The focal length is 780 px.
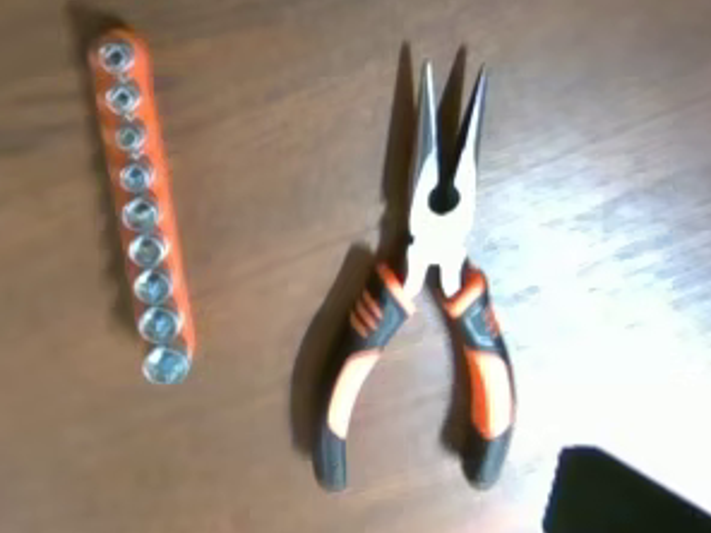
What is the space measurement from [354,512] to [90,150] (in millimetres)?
185

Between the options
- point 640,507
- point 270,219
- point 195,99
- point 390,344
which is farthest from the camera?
point 390,344

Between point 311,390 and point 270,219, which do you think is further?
point 311,390

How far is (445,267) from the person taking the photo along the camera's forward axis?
28.6 centimetres

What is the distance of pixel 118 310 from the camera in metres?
0.278

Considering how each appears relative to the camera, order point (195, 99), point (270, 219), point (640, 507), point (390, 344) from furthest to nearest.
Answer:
point (390, 344), point (270, 219), point (195, 99), point (640, 507)

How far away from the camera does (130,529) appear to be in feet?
1.046

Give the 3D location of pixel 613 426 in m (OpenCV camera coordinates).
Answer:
(0.099, 0.062, 0.340)

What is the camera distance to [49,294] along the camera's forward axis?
0.270 metres

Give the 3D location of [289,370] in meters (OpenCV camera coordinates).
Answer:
(-0.026, 0.040, 0.302)

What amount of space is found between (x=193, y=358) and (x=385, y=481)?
0.317 ft

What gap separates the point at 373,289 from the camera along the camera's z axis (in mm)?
286

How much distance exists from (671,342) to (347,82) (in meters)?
0.164

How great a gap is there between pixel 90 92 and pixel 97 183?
32 millimetres

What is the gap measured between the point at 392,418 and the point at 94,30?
186mm

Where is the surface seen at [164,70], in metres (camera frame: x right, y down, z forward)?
(-0.062, -0.064, 0.246)

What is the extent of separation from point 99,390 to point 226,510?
7.6 cm

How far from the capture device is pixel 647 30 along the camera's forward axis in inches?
10.78

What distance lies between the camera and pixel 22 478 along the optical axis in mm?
300

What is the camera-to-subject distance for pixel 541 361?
0.321 meters

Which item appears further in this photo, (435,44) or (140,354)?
(140,354)

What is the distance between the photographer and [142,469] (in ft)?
1.011
